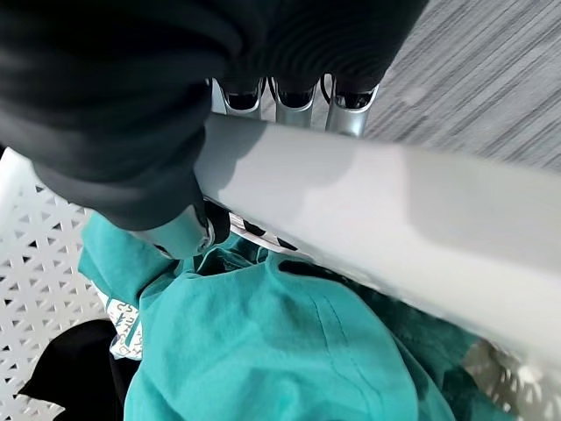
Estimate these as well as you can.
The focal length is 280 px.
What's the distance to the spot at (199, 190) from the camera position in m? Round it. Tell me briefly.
Estimated at 0.09 m.
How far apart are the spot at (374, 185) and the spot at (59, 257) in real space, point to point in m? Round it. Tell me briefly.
Approximately 0.22 m.
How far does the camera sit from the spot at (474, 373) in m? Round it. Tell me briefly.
Approximately 0.11 m.
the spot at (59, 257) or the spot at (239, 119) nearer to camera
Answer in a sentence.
The closer one is the spot at (239, 119).
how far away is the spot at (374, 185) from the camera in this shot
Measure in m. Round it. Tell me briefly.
0.07 m.
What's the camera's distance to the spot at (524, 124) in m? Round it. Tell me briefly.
Close to 0.57 m.
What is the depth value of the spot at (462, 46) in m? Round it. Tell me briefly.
0.66 m from the camera.
